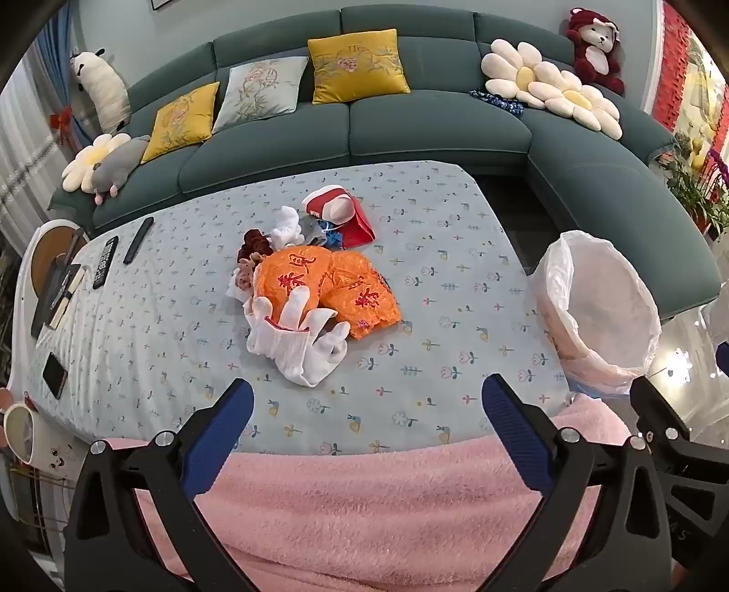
the spot at 456,477-the spot at 534,468 closer to camera - The spot at 534,468
the spot at 377,518 vs the spot at 498,423 depth delta - 89 millimeters
d(the spot at 377,518, the spot at 456,477) - 76 millimeters
depth of the spot at 226,236 - 486 millimeters
